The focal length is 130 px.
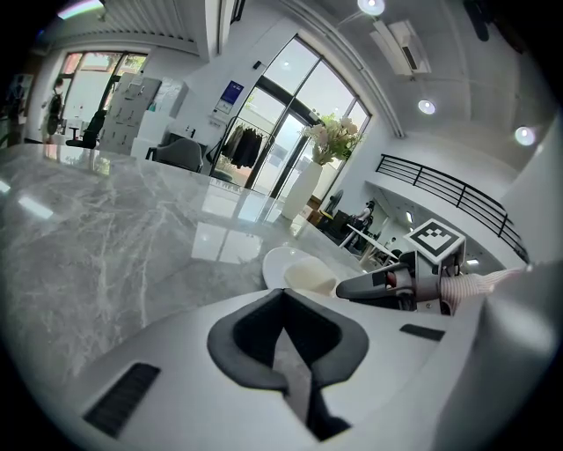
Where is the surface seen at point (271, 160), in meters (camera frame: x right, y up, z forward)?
(-0.260, 1.709, 3.317)

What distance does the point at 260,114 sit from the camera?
2595mm

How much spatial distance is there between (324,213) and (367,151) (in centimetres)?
273.5

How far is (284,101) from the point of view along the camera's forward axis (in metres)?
2.57

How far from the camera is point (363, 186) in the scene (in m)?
4.45

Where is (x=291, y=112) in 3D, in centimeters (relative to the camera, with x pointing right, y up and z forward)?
(26.4, 287.3, 278.3)

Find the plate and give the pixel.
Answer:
(282, 267)

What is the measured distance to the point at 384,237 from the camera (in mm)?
6084

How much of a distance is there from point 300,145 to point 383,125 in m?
3.41

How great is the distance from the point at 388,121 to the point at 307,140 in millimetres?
3556

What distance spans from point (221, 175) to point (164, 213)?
335.0cm

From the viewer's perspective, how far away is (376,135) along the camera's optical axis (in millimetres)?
3518

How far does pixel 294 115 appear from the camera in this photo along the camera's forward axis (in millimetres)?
2864

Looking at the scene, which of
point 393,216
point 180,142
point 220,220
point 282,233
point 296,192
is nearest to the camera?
point 220,220

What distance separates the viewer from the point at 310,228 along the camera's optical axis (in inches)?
21.53

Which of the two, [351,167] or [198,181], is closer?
[198,181]

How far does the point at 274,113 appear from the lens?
8.825ft

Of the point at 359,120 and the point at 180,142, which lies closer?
the point at 180,142
